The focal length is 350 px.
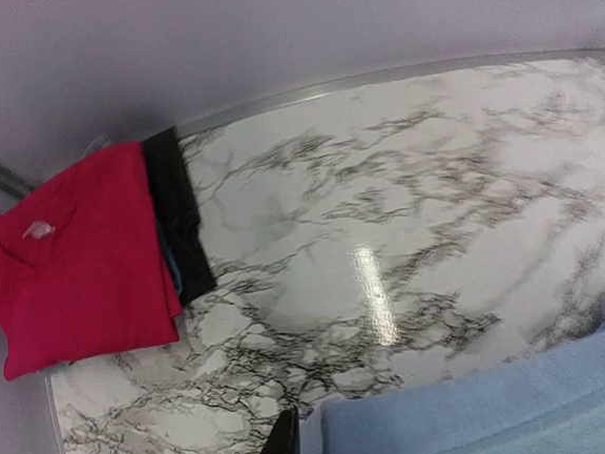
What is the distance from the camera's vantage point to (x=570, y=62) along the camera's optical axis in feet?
1.356

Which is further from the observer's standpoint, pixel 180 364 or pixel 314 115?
pixel 314 115

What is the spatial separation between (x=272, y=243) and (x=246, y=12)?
0.249 meters

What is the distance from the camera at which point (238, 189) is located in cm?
40.3

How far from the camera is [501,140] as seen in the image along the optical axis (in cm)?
38.3

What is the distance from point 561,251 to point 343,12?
36.5 cm

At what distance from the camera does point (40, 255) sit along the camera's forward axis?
0.328 metres

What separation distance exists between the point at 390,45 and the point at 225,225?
11.96 inches

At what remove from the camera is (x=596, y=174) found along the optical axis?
1.153 ft

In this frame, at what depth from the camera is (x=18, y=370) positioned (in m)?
0.299

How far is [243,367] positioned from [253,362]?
1.3cm

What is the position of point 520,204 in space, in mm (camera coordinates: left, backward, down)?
(-250, -354, -28)

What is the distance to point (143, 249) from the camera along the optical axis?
0.314 meters

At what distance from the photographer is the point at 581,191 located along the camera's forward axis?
348 millimetres

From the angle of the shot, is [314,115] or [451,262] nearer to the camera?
[451,262]

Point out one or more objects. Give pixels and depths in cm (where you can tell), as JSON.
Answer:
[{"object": "folded pink-red T-shirt", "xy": [72, 254], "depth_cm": 32.2}, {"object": "blue cloth", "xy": [493, 422]}, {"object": "dark garment", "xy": [179, 212], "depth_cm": 37.4}]

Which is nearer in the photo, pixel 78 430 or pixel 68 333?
pixel 68 333

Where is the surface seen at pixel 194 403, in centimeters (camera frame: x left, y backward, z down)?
(11.5, -33.1, 18.4)
